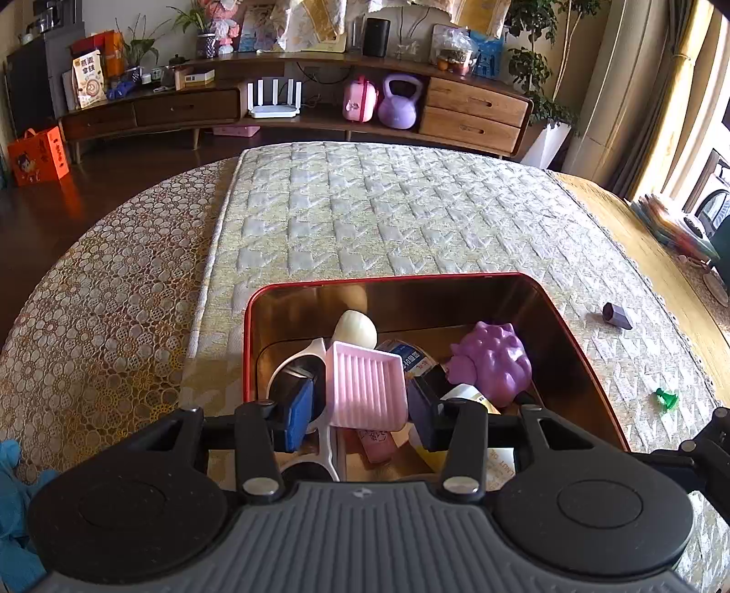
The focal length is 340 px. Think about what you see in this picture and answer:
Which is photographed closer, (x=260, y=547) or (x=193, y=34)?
(x=260, y=547)

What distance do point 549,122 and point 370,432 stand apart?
1.738 meters

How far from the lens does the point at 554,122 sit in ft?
4.324

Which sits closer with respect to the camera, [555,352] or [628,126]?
[555,352]

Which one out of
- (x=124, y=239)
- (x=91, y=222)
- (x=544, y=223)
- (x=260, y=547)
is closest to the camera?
(x=260, y=547)

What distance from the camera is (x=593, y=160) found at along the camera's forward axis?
1.403m

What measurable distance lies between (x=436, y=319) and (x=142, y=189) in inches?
58.17

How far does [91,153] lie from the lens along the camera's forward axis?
1424mm

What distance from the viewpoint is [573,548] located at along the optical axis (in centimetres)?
3.8

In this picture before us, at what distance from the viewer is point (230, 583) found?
3.6 centimetres

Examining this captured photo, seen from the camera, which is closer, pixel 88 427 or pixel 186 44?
pixel 88 427

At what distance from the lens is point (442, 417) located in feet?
0.331

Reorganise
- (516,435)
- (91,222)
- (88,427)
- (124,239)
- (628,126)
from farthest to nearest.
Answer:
(628,126), (91,222), (124,239), (88,427), (516,435)

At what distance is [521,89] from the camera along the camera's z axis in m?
1.379

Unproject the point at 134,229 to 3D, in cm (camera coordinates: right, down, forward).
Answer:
(-23.9, -7.9, 29.8)

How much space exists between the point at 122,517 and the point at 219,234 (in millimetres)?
286

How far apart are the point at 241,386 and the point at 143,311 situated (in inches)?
4.40

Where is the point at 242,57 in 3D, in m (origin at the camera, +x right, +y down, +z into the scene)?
(-0.554, -1.148, 1.215)

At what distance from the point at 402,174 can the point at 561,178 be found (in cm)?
34.7

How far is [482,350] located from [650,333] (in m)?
0.277

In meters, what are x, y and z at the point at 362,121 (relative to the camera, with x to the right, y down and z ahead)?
(0.004, -0.846, 1.422)

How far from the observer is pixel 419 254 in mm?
309

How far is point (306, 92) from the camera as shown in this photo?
1.530 meters
